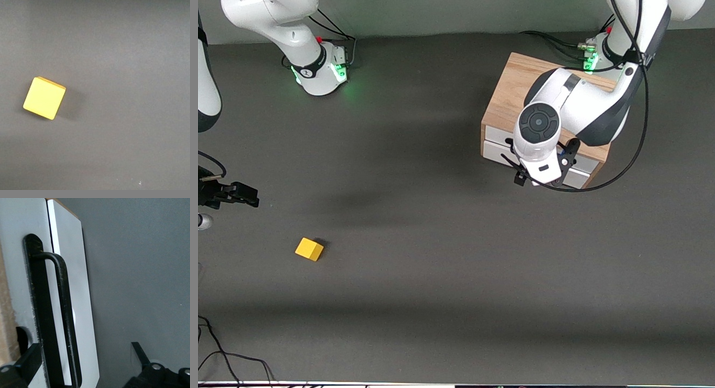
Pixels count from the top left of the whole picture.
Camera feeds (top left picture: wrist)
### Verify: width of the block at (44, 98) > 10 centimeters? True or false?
false

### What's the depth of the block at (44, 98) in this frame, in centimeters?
40.1 centimeters

